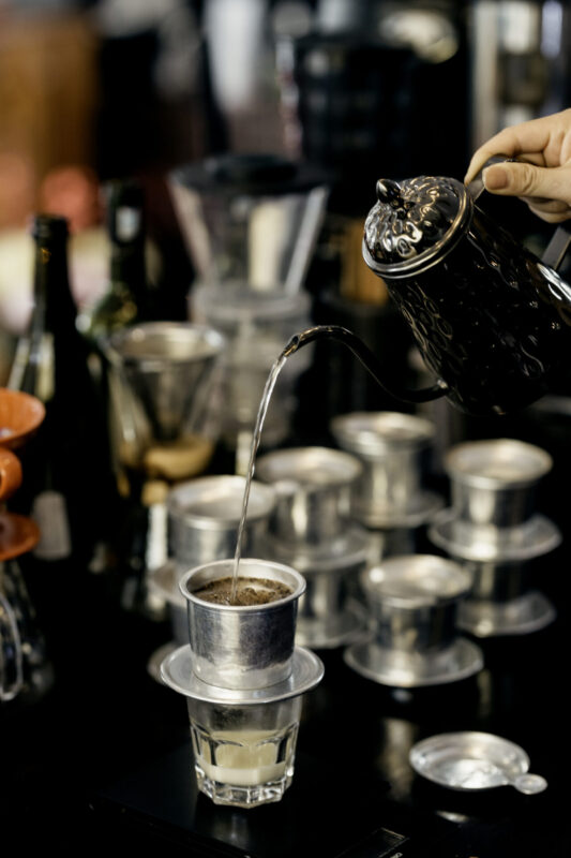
measured depth of the point at 455,308 (meters):
1.20
lens-to-blurred bottle at 66,417 distance (meters):
1.48
camera range to the kettle lid (meters):
1.17
